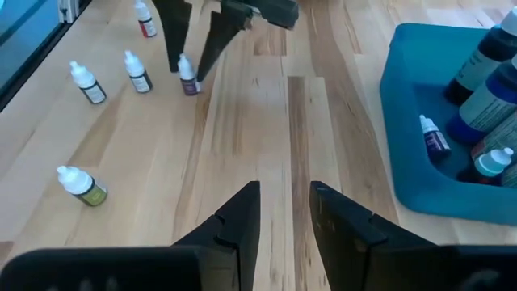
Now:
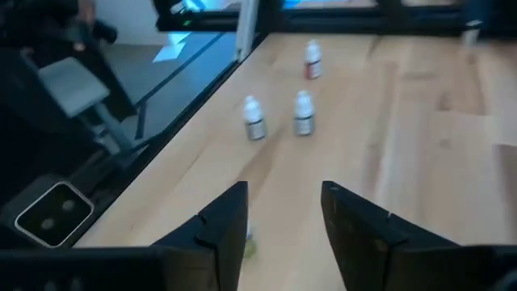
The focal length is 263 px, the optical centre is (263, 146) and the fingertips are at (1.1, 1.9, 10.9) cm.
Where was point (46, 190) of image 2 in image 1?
out of view
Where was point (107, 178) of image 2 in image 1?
out of view
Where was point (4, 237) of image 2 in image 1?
out of view
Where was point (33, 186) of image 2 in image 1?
out of view
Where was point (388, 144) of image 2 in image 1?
[214, 88]
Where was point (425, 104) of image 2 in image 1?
[245, 52]
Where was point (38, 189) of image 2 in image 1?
out of view
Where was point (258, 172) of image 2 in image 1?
[102, 133]
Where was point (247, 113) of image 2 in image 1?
[77, 79]
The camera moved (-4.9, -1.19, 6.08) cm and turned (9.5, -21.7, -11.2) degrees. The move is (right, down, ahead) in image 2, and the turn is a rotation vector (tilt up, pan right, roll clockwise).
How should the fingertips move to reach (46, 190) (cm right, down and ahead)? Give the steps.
Same point in image 1: out of view, so can't triangulate
Estimated depth: about 20.5 cm
Right of the camera: about -17.2 cm
Down from the camera: about 3.5 cm
Offset = (right, down, depth) - fingertips = (-17.2, 3.5, 20.5) - (1.1, 1.9, 10.9) = (-18.3, 1.6, 9.6) cm
Between the fingers? no
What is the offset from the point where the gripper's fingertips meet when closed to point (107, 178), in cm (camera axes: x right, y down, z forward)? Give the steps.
Same point in image 1: out of view, so can't triangulate
Estimated depth: about 26.0 cm
Right of the camera: about -15.6 cm
Down from the camera: about 3.2 cm
Offset = (right, down, depth) - fingertips = (-15.6, 3.2, 26.0) - (1.1, 1.9, 10.9) = (-16.7, 1.3, 15.1) cm
Between the fingers? no
